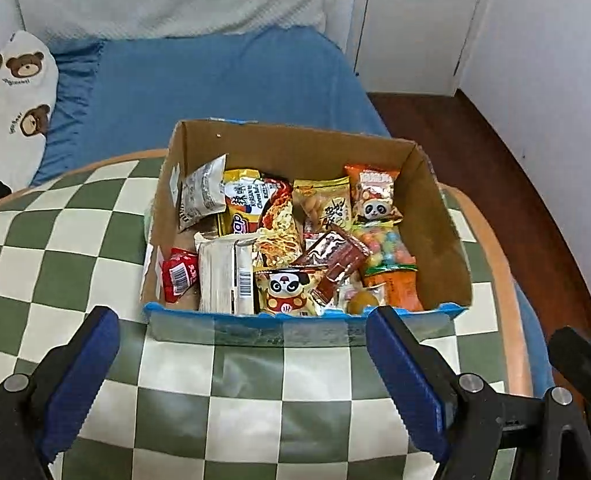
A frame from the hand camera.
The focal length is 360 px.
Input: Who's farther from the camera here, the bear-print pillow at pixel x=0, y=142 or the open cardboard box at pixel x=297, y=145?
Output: bear-print pillow
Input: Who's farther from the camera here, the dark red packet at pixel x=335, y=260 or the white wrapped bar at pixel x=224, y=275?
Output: dark red packet
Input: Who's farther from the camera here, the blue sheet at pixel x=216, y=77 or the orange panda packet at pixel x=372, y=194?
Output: blue sheet
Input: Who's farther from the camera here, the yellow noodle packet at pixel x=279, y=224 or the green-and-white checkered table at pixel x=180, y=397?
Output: yellow noodle packet
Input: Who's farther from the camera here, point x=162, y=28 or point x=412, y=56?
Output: point x=412, y=56
